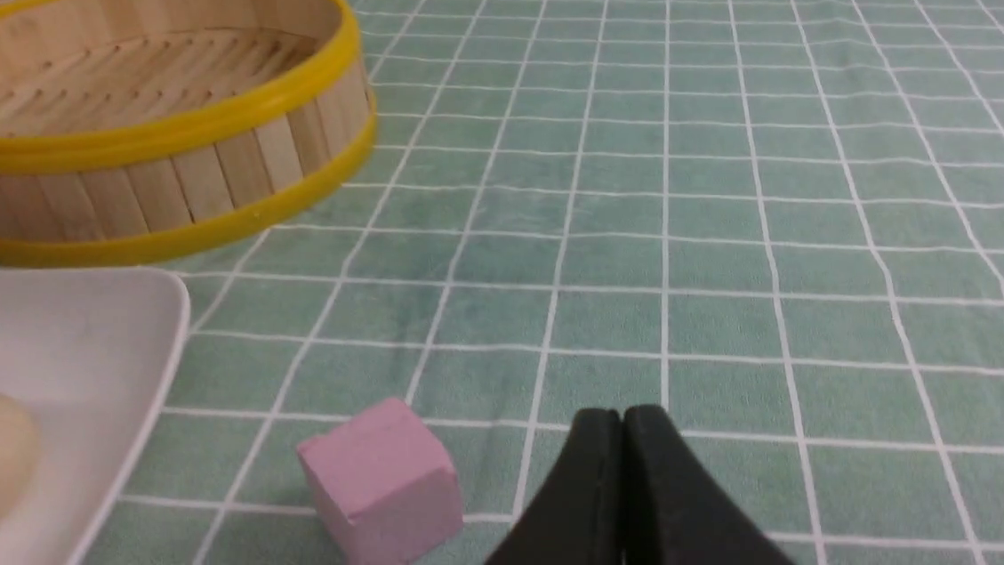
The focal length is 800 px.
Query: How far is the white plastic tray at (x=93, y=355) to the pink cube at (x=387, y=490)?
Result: About 16.4 cm
